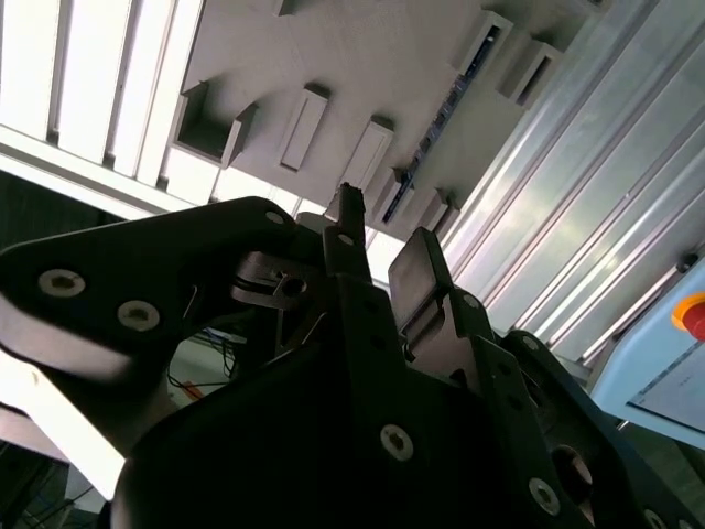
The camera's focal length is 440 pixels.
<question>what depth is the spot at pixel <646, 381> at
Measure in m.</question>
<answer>0.371 metres</answer>
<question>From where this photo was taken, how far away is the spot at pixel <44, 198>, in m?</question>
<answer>1.206 metres</answer>
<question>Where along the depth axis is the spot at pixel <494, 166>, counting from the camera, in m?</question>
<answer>0.311 metres</answer>
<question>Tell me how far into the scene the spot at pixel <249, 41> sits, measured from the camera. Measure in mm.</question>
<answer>267 millimetres</answer>
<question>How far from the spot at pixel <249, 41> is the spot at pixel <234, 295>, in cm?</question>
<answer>21.8 centimetres</answer>
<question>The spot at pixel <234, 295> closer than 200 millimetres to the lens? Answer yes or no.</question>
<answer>Yes</answer>
